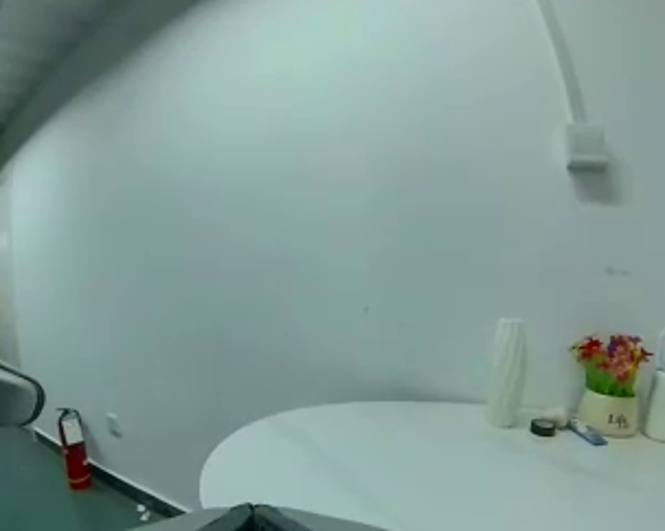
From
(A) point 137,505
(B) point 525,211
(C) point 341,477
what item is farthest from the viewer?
(A) point 137,505

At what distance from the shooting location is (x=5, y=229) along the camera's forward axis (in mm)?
1861

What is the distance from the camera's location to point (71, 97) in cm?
152.5

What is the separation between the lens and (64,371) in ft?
4.723

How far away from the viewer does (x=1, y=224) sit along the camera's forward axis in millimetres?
1905

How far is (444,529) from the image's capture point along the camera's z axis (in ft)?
1.044

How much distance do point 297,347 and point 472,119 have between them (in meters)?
0.738

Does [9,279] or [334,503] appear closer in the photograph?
[334,503]

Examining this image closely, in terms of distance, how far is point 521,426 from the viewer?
1.993 ft

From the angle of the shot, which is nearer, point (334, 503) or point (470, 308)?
point (334, 503)

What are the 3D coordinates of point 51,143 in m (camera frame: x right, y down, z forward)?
(-1.608, -0.840, 1.580)

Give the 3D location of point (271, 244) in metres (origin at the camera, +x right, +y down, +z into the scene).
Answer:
(-0.176, -0.064, 0.977)

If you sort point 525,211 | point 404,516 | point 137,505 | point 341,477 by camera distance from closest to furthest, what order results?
point 404,516 → point 341,477 → point 525,211 → point 137,505

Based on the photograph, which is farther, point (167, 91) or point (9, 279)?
point (9, 279)

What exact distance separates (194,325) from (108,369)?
642 millimetres

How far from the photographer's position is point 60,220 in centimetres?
147.7

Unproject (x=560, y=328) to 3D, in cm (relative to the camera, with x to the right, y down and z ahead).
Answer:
(51.1, 11.4, 69.7)

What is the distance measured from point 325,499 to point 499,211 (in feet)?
2.289

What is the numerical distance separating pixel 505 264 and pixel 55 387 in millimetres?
2293

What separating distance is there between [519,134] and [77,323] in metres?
1.909

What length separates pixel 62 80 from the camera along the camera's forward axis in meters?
1.595

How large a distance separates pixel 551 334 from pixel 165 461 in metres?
1.414

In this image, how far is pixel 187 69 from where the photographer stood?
115.5 centimetres
